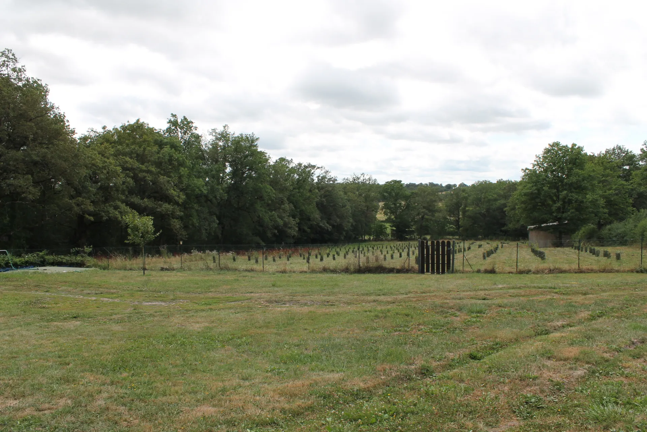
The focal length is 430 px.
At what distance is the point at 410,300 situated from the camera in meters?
12.7

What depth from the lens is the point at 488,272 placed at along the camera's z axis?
70.1 feet

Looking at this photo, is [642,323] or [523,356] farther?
[642,323]

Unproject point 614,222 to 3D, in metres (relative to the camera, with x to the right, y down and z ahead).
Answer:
(35.99, 0.81, 53.69)

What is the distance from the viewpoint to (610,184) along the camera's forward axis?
2463 inches

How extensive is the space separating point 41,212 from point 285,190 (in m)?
36.0

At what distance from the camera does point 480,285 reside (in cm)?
1636

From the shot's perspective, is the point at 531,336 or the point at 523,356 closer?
the point at 523,356

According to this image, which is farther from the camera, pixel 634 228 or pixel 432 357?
pixel 634 228

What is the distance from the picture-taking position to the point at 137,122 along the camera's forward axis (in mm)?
45812

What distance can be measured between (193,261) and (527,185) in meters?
45.7

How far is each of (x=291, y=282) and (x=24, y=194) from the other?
74.1ft

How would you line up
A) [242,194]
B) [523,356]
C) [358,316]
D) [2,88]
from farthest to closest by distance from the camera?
[242,194] → [2,88] → [358,316] → [523,356]

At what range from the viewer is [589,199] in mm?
51844

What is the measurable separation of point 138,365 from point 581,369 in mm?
6362

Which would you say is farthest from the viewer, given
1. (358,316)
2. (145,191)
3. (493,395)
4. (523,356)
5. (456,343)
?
(145,191)

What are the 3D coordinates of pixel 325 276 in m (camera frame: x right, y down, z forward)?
(0.07, 2.86, 20.66)

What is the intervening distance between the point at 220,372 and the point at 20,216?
37.9 meters

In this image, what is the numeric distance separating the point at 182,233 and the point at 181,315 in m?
34.6

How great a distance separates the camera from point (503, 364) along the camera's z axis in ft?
20.0

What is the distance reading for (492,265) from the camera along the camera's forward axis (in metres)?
22.4

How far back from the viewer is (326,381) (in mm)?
5719

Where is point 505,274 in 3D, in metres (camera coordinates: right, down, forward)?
(8.63, 2.76, 20.59)
